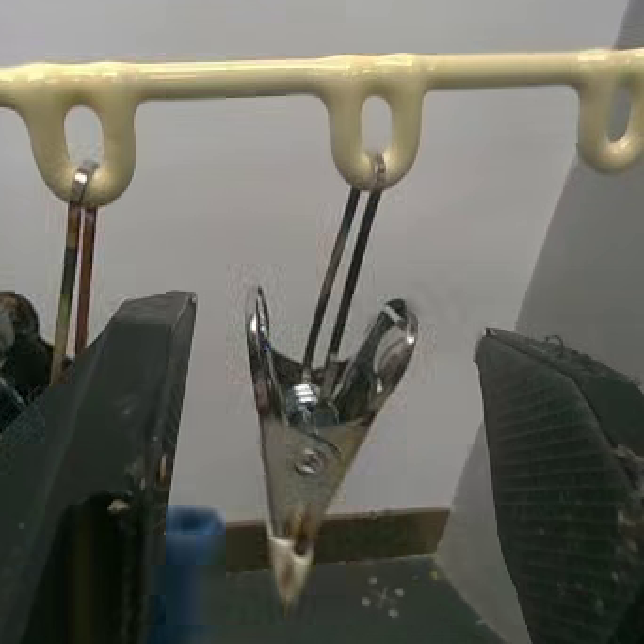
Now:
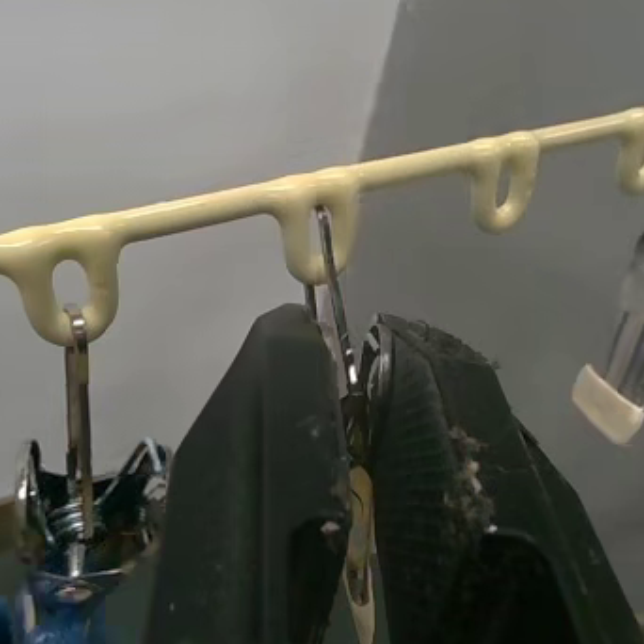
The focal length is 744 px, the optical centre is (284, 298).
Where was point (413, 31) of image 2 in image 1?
hidden
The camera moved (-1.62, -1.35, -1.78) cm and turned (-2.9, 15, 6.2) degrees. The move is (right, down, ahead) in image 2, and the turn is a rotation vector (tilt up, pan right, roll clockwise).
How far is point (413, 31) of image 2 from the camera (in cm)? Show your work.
Same point in image 1: hidden, so can't triangulate
Estimated depth ~ 91.0 cm
